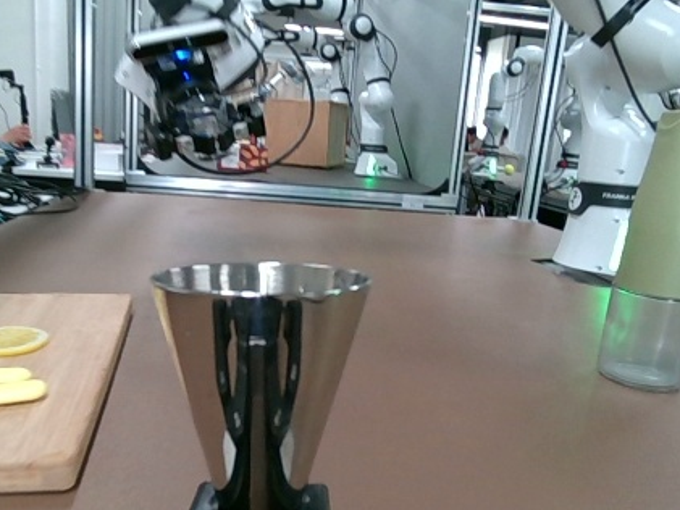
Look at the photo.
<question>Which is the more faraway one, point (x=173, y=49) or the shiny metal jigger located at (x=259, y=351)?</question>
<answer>point (x=173, y=49)</answer>
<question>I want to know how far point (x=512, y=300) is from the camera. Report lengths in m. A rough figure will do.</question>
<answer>about 0.83 m</answer>
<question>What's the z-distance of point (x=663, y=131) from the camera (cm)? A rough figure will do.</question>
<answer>about 54 cm</answer>
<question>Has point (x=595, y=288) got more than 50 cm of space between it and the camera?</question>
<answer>yes</answer>
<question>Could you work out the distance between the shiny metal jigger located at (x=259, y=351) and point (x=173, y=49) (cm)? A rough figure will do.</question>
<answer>about 60 cm</answer>
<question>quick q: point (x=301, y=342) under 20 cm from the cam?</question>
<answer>yes</answer>
